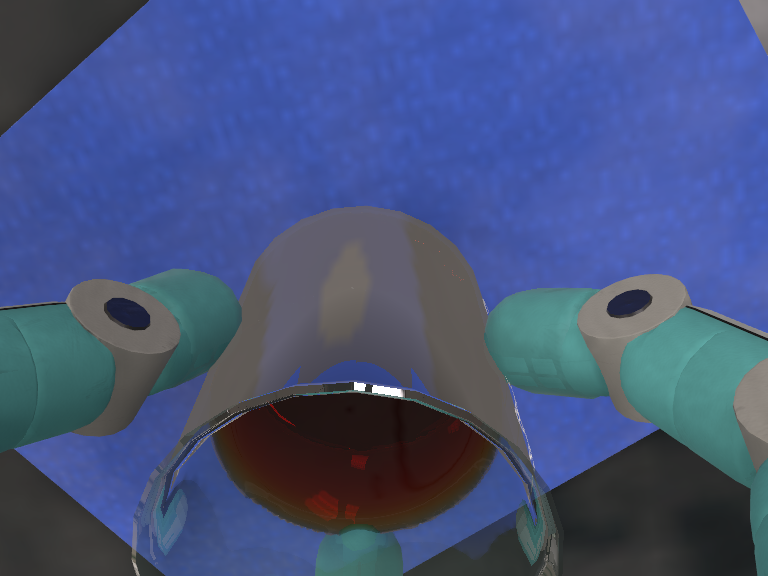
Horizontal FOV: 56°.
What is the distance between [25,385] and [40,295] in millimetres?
133

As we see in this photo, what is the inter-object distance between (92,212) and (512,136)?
12.3cm

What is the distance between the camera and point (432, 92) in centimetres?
19.6

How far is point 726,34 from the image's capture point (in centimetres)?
19.0

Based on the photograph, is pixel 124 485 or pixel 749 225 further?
pixel 124 485

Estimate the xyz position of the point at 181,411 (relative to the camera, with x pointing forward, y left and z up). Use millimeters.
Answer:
(239, 67, -41)

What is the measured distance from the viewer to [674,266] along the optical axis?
0.714 ft

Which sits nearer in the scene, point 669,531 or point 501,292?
point 501,292

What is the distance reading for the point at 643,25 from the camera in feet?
0.621

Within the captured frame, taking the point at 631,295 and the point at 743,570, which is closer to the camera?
the point at 631,295

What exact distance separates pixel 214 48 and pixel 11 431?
12.4 centimetres

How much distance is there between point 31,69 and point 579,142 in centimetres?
15.3

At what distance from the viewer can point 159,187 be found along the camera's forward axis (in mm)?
207

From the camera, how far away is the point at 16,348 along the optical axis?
10.1cm

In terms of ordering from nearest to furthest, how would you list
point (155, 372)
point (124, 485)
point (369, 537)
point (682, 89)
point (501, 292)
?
point (155, 372)
point (369, 537)
point (682, 89)
point (501, 292)
point (124, 485)

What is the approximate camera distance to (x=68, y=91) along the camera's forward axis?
196 mm

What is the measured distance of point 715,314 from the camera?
0.117 metres

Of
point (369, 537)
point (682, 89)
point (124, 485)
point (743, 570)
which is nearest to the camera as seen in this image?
point (369, 537)

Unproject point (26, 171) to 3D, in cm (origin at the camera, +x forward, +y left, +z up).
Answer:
(20.5, 10.2, 3.3)

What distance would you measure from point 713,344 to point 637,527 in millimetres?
182

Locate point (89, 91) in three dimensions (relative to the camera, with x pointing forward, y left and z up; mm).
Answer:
(196, 80, 54)

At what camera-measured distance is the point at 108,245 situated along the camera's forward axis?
21.4cm

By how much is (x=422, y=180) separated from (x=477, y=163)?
1.6 cm
